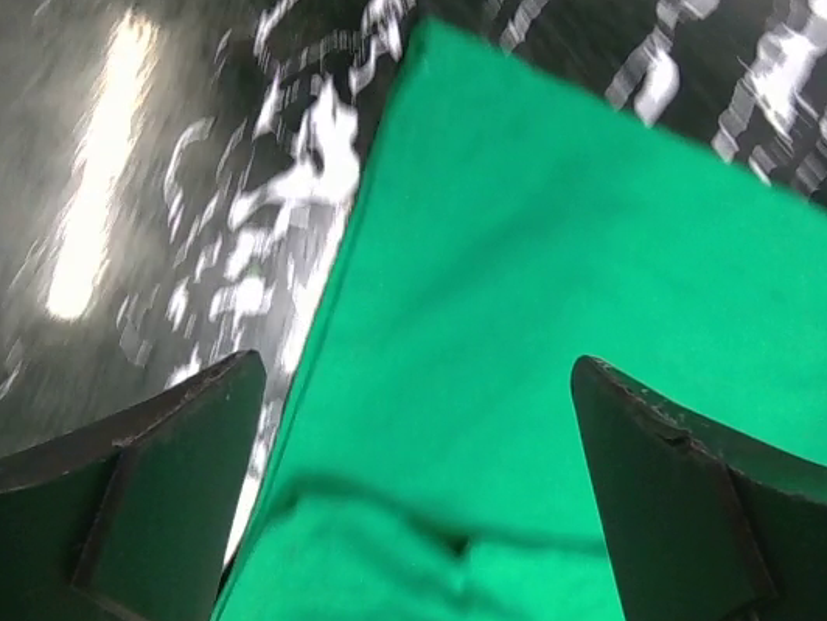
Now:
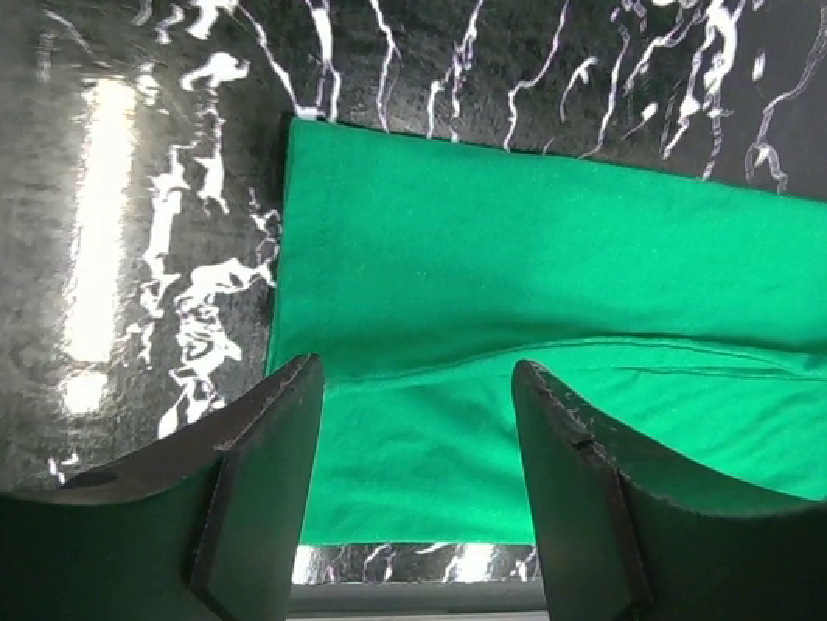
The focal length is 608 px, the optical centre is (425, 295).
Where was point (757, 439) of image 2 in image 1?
hidden
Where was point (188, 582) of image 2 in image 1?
on the gripper
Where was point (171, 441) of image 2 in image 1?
on the gripper
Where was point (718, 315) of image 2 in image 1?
hidden
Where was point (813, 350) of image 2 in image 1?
hidden
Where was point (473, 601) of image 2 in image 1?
out of view
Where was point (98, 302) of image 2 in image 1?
hidden
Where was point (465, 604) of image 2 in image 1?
out of view
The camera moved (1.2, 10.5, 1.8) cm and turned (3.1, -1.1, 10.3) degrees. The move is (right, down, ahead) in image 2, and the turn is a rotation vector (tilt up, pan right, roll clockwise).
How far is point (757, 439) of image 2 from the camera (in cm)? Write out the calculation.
Match in image 1: hidden, so can't triangulate
Depth by eye ≈ 35.2 cm
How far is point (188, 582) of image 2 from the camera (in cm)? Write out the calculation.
Match in image 1: it moves with the camera, so can't triangulate
Depth by eye ≈ 6.4 cm
